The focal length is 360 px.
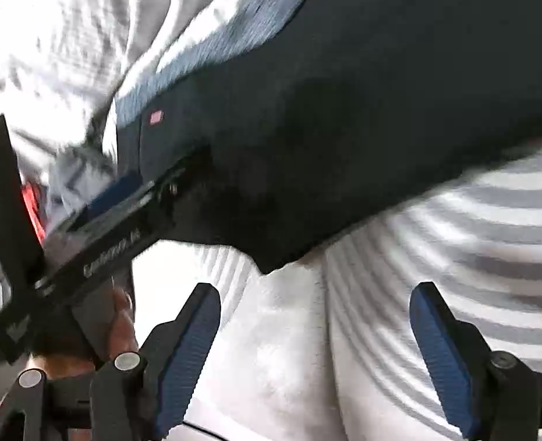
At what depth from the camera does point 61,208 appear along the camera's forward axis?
813mm

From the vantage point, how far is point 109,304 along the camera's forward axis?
18.8cm

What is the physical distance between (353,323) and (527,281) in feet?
0.35

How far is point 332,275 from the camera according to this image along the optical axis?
0.716 feet

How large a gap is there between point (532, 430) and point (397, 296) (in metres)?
0.12

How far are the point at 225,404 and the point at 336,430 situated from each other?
153 millimetres

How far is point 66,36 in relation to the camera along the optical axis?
1.177 feet

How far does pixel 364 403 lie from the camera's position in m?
0.20

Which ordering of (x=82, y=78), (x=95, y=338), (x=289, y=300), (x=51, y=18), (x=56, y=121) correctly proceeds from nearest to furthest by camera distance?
1. (x=95, y=338)
2. (x=289, y=300)
3. (x=51, y=18)
4. (x=82, y=78)
5. (x=56, y=121)

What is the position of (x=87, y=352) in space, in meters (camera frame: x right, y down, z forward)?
(-0.100, 0.071, 0.164)

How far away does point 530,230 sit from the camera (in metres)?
0.11

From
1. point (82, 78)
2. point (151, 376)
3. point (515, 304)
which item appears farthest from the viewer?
point (82, 78)

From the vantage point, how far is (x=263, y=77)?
8.64 inches

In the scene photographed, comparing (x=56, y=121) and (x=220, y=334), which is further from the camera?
(x=56, y=121)

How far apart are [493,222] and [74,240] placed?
192 millimetres

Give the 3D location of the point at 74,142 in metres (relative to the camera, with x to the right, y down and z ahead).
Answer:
(-0.427, -0.157, 0.670)

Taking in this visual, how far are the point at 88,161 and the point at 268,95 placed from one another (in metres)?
0.41

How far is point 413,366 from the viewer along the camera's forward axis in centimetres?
16.2

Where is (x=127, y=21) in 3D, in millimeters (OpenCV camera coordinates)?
(-174, -222, 341)

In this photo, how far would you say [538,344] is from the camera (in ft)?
0.35

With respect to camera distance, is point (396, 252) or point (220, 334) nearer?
point (396, 252)

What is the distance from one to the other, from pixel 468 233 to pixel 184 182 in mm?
140
